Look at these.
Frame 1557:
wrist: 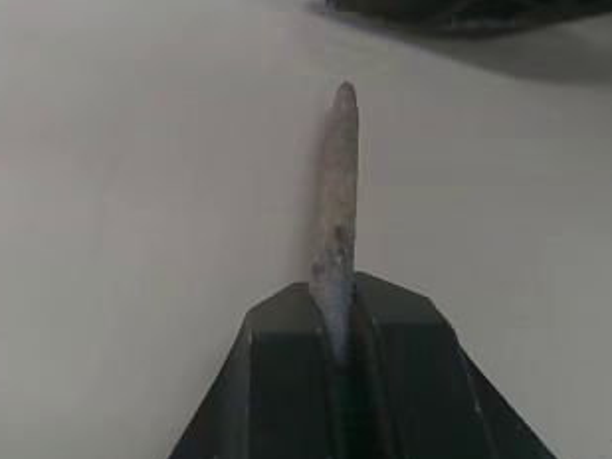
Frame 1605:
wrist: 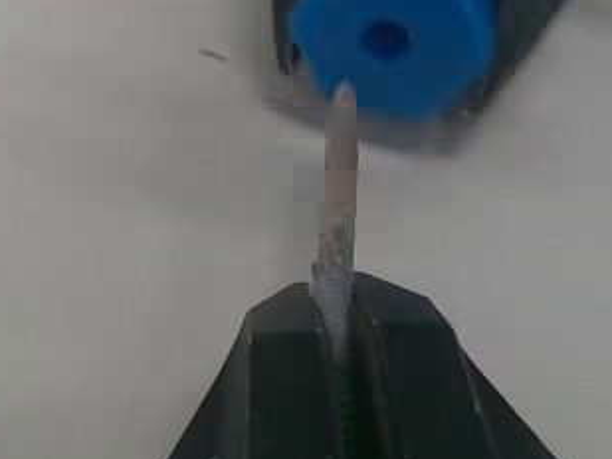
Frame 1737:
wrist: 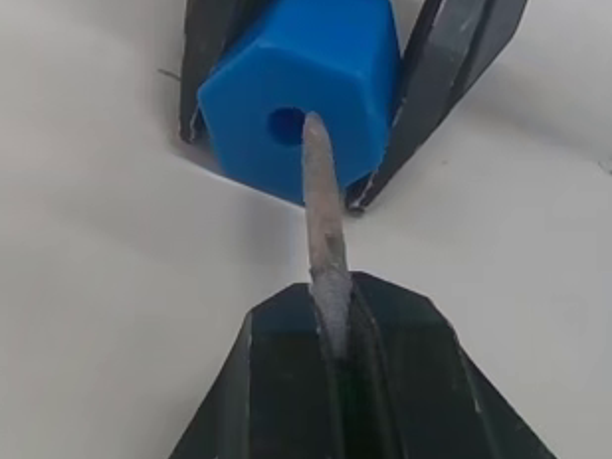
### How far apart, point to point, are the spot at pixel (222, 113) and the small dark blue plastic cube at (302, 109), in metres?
0.015 metres

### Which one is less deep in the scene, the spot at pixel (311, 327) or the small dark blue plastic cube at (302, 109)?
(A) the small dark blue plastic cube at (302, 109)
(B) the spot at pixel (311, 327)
(B)

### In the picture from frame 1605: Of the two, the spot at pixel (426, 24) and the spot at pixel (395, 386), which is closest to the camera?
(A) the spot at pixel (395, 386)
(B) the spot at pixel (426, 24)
(A)

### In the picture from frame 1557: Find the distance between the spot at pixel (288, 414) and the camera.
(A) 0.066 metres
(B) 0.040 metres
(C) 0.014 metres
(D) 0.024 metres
(A)

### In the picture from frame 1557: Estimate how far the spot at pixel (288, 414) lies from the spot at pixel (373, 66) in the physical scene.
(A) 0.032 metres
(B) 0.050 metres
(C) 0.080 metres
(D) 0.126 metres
(C)

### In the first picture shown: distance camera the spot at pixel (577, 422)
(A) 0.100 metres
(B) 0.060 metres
(A)

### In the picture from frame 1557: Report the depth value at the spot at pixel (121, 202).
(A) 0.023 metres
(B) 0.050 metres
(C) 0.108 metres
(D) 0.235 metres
(C)

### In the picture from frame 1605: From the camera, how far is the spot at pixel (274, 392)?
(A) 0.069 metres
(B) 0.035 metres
(A)

